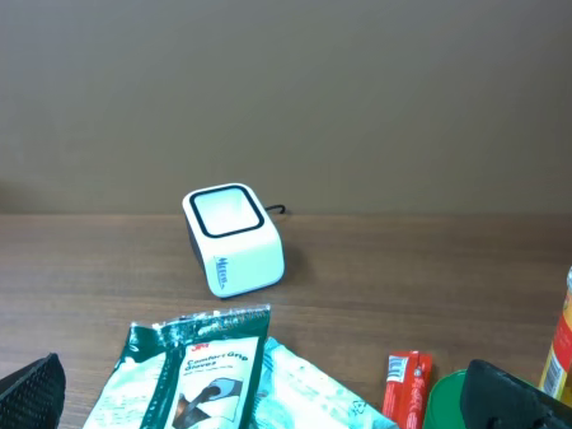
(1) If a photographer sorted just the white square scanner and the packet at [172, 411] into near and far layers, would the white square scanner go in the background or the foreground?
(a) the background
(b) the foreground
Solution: (a) the background
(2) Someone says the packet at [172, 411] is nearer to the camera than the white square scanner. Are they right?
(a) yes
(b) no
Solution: (a) yes
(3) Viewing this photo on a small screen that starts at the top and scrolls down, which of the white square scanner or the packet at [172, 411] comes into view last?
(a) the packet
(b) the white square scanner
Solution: (a) the packet
